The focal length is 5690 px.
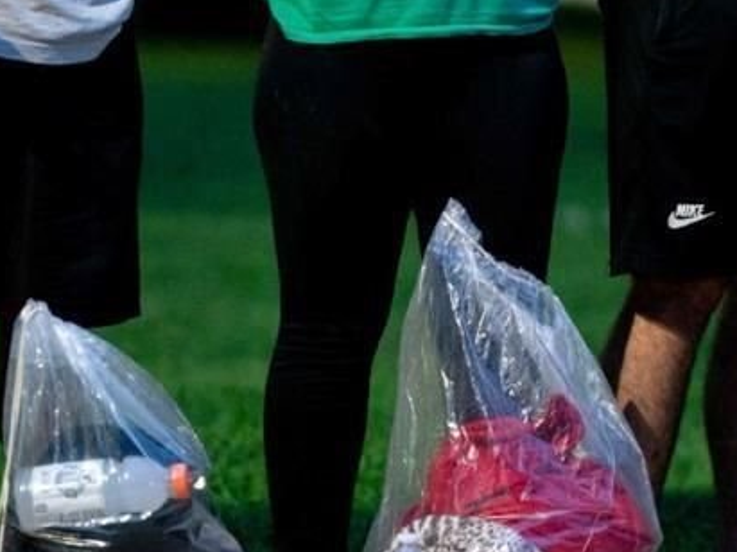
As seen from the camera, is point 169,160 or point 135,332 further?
point 169,160

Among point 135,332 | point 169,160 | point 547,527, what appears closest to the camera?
point 547,527

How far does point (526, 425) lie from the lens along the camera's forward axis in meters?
10.1

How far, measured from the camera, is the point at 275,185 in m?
10.2

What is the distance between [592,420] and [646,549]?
0.25 m

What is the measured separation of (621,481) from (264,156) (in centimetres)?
88

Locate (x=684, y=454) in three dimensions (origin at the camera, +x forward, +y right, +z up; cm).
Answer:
(1659, 92, -52)

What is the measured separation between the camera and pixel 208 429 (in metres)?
16.3

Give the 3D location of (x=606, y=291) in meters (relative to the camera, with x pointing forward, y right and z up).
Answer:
(23.24, 0.97, -0.06)

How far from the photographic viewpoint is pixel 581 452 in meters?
10.0

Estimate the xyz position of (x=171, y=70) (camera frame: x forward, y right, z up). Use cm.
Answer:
(5030, -174, 181)

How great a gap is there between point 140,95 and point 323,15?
1.97ft

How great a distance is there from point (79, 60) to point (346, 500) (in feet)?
3.24

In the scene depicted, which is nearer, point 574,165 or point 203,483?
point 203,483

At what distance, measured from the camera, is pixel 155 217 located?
28.3m

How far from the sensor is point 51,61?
32.7ft

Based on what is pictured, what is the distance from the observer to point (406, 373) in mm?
10150

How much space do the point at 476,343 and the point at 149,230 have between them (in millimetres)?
17190

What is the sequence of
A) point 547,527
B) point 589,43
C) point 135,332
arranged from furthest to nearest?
1. point 589,43
2. point 135,332
3. point 547,527

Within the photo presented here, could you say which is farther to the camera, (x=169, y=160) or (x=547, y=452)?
(x=169, y=160)

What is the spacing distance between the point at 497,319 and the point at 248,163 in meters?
23.2

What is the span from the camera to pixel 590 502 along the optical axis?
9.94 meters

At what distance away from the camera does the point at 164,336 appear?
2059 centimetres
